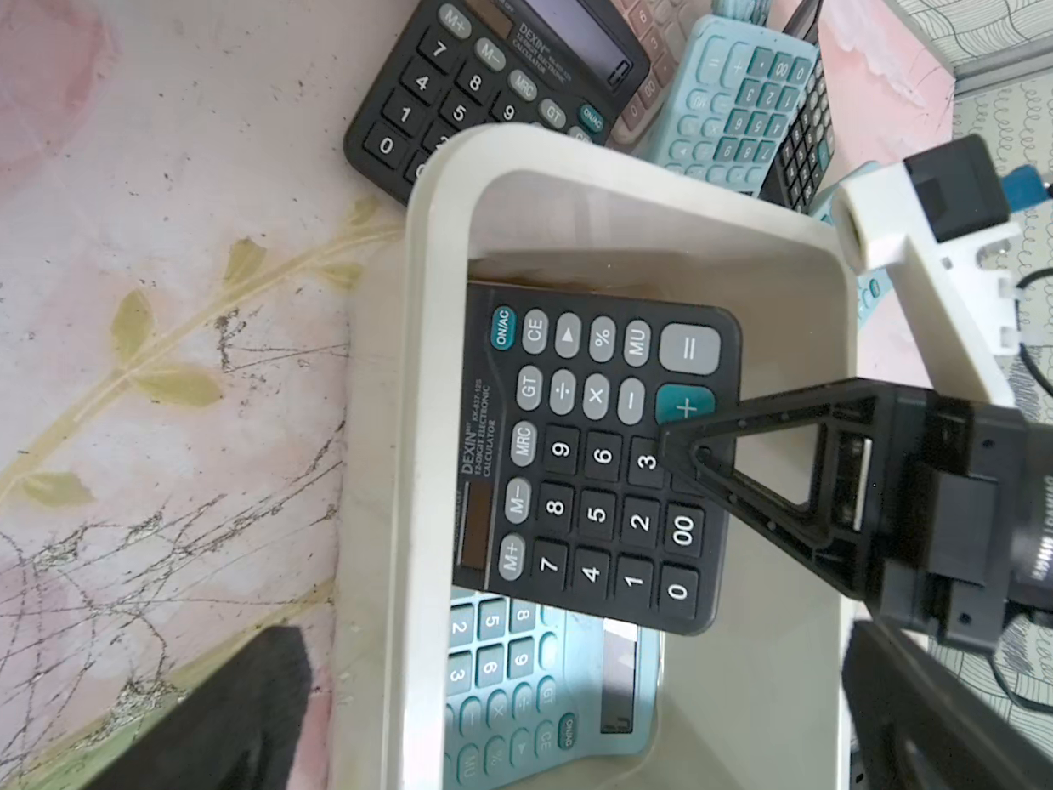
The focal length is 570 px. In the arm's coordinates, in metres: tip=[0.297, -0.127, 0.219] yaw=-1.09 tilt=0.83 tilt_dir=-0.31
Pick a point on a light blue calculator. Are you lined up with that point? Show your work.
Light blue calculator: at (550, 676)
Spot straight below the gripper: (433, 569)
Error right in the picture ≈ 0.123 m
Error up in the picture ≈ -0.104 m
Picture right, in the arm's axes = (cos(yaw), sin(yaw)) = (cos(-1.09), sin(-1.09)) = (0.462, -0.887)
Picture up, in the arm's axes = (-sin(yaw), cos(yaw)) = (0.887, 0.462)
Move = error right × picture right + error up × picture up = 0.123 × (0.462, -0.887) + (-0.104) × (0.887, 0.462) = (-0.035, -0.157) m
New position = tip + move = (0.297, -0.127) + (-0.035, -0.157) = (0.262, -0.284) m
Length of the move = √((-0.035)² + (-0.157)²) = 0.161 m
Lined up (within 0.02 m)? 0.161 ≥ 0.02, so no
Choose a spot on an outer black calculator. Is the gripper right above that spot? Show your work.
Outer black calculator: at (584, 534)
Spot straight below the gripper: (433, 569)
Error right in the picture ≈ 0.084 m
Error up in the picture ≈ -0.014 m (measured in the arm's xy plane; from this camera angle, the point appears above the landing spot)
Picture right, in the arm's axes = (cos(yaw), sin(yaw)) = (cos(-1.09), sin(-1.09)) = (0.462, -0.887)
Picture up, in the arm's axes = (-sin(yaw), cos(yaw)) = (0.887, 0.462)
Move = error right × picture right + error up × picture up = 0.084 × (0.462, -0.887) + (-0.014) × (0.887, 0.462) = (0.026, -0.081) m
New position = tip + move = (0.297, -0.127) + (0.026, -0.081) = (0.323, -0.208) m
Length of the move = √(0.026² + (-0.081)²) = 0.085 m
Lined up (within 0.02 m)? 0.085 ≥ 0.02, so no
